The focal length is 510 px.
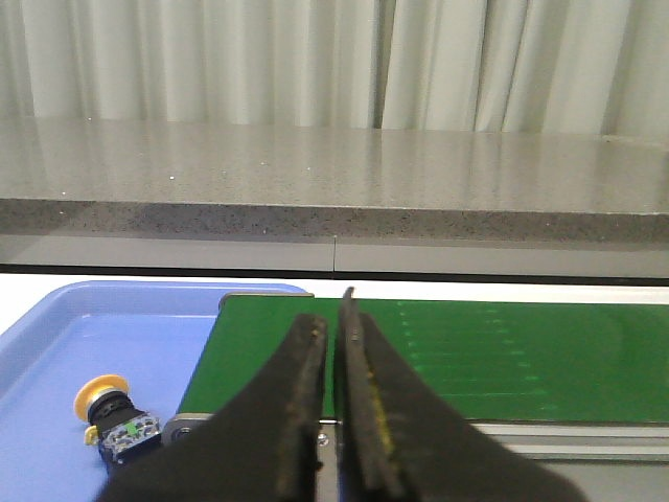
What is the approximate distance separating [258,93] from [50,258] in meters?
0.52

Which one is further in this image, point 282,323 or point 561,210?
point 561,210

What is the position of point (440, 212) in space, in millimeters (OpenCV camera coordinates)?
(119, -19, 583)

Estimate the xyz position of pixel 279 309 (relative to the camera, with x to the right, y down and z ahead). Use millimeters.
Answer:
(-45, 64, 415)

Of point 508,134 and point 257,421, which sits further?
point 508,134

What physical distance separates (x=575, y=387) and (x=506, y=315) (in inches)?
3.60

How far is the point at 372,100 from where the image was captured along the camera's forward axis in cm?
98.9

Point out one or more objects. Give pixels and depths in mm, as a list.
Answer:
- button [113, 415]: 343 mm
- blue tray [62, 336]: 479 mm

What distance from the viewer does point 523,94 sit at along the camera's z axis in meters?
0.99

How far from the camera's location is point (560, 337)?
0.39 meters

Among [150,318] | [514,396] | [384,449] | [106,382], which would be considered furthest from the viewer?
[150,318]

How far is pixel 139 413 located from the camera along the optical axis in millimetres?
350

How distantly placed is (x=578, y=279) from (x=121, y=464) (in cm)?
51.8

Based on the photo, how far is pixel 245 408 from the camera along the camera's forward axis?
0.07 m

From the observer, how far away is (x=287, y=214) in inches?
22.96

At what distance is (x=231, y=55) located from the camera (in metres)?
0.97

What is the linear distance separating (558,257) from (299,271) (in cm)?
30.4

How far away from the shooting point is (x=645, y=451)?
307mm
